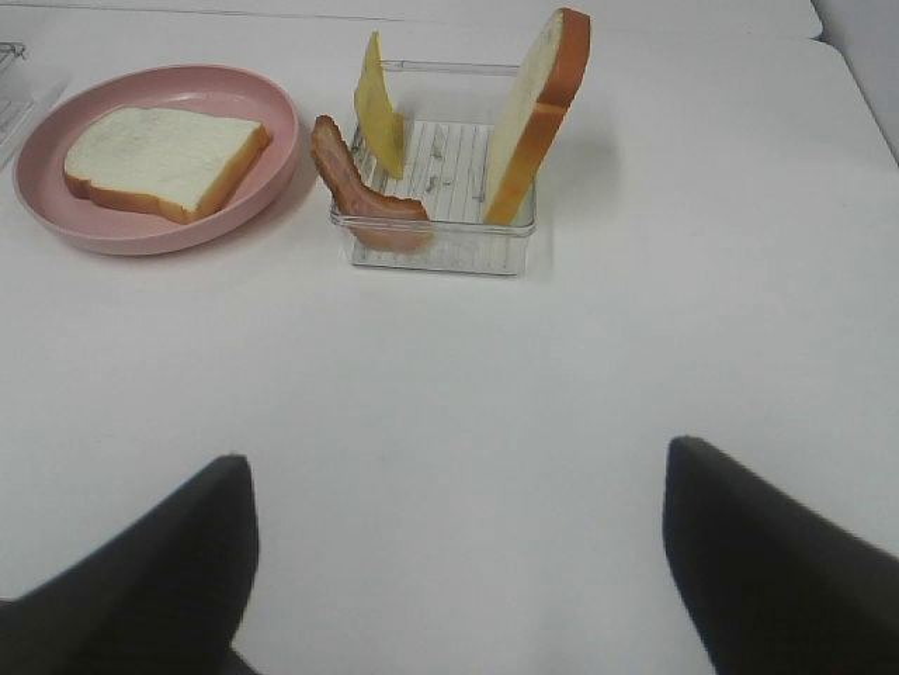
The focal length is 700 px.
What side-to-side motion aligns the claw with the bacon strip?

Probably 5 cm left.

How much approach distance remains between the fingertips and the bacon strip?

Around 35 cm to go.

